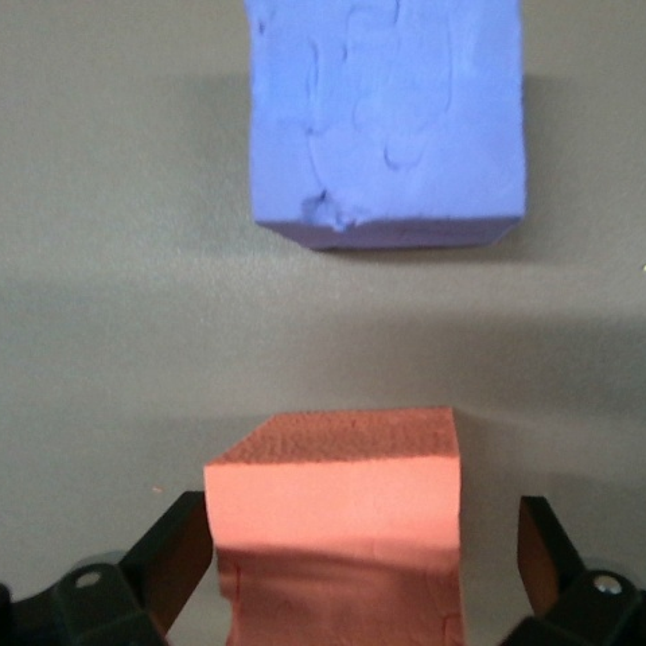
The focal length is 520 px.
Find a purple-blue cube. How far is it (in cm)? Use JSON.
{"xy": [386, 121], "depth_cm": 11.5}
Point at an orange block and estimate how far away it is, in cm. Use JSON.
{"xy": [334, 518], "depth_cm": 12.0}
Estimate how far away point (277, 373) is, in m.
0.179
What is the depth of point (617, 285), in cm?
17.1
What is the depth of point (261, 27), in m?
0.115
